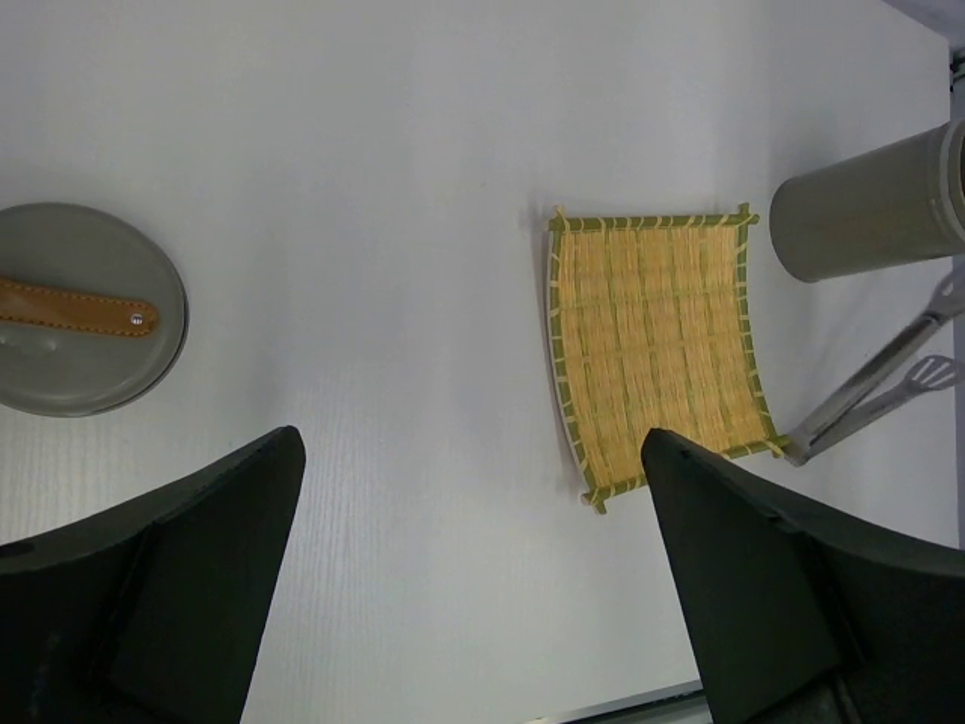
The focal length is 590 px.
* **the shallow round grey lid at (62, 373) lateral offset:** left 0.21 meters
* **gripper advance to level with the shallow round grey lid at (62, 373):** 0.10 meters
